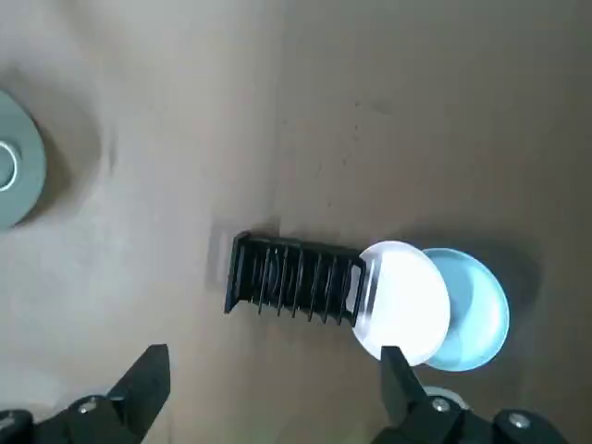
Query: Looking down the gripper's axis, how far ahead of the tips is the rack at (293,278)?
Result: 0.426m
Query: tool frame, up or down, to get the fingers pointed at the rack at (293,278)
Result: down
